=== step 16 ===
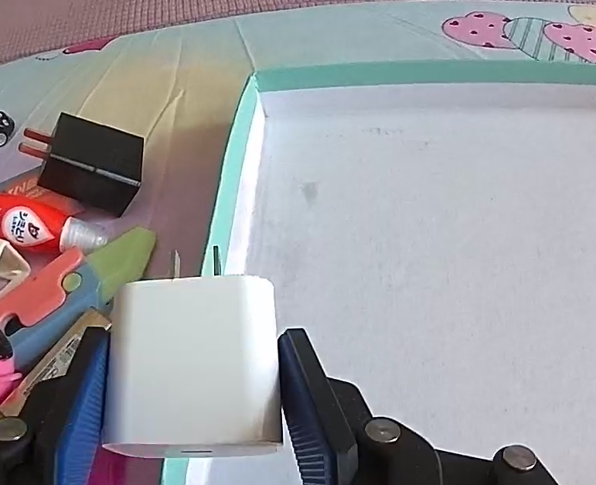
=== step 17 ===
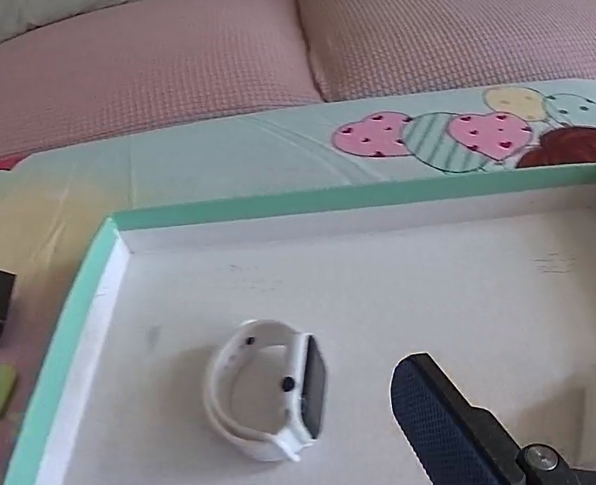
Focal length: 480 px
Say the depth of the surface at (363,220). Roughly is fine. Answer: 25 cm
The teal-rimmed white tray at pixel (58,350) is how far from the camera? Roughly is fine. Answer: 19 cm
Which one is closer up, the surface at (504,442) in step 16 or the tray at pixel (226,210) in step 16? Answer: The surface at (504,442) in step 16
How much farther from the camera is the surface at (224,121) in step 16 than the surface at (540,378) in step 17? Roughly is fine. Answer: 9 cm
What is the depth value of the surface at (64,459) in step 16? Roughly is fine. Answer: 7 cm
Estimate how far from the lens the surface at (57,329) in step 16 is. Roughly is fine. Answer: 19 cm
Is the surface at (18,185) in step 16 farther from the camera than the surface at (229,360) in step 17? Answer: Yes
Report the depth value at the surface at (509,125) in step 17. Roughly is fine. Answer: 31 cm
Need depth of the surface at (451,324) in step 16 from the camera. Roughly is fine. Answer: 19 cm
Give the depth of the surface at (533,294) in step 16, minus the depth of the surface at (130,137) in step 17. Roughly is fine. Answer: -18 cm
